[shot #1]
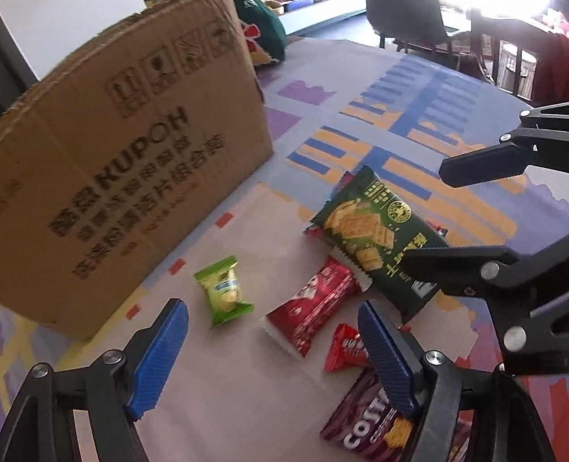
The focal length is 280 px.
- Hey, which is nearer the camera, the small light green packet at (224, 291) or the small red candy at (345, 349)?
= small red candy
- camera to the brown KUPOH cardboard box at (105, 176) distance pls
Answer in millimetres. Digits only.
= 125
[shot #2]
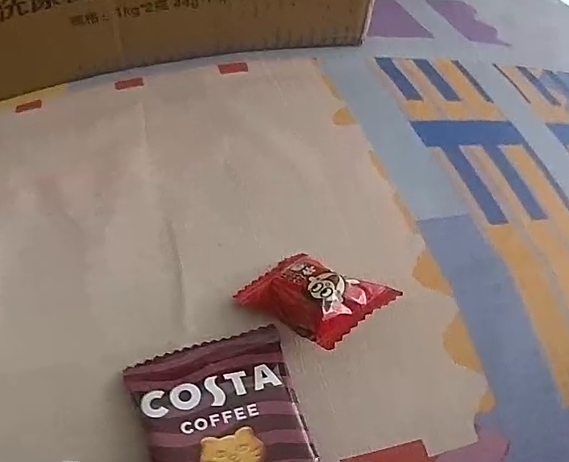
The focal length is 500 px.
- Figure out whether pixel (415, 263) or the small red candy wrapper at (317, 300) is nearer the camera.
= small red candy wrapper at (317, 300)
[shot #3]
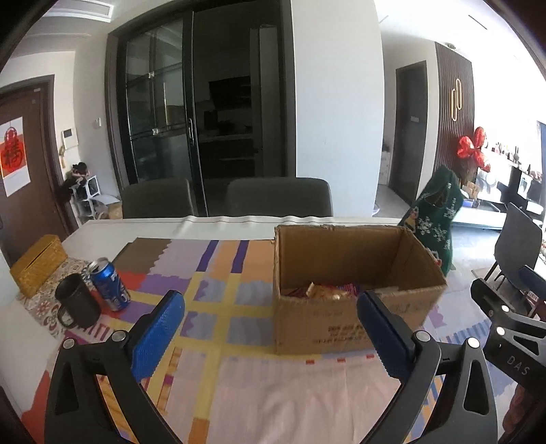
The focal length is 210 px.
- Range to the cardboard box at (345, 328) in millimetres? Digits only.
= 233
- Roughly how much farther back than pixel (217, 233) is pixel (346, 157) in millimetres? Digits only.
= 659
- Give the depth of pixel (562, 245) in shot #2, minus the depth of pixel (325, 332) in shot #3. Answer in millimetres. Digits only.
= -58
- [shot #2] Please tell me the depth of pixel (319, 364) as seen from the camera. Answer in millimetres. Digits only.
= 139
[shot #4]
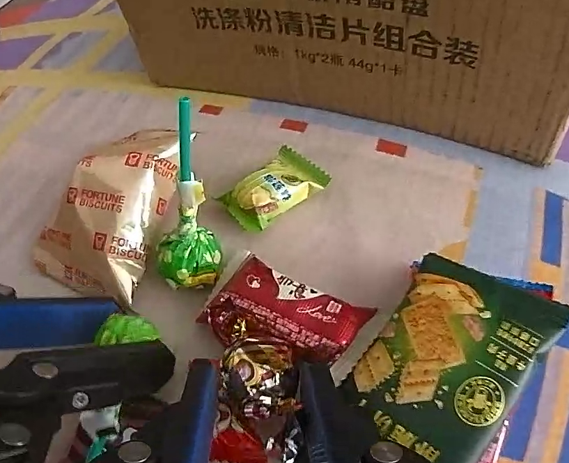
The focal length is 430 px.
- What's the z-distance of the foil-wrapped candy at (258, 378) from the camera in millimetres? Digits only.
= 113
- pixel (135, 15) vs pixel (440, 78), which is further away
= pixel (135, 15)
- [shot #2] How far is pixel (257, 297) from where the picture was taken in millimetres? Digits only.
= 146
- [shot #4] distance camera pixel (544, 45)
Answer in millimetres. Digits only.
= 127
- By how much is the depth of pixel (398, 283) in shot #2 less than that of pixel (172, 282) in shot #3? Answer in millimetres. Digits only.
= 270
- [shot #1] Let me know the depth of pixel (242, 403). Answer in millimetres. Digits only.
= 132
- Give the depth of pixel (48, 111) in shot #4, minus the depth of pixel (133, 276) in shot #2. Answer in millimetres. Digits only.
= 109
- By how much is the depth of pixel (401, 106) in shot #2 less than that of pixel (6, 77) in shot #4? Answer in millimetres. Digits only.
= 94
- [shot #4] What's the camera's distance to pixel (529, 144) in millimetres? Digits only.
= 168
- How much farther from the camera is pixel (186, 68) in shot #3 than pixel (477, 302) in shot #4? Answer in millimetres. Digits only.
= 963
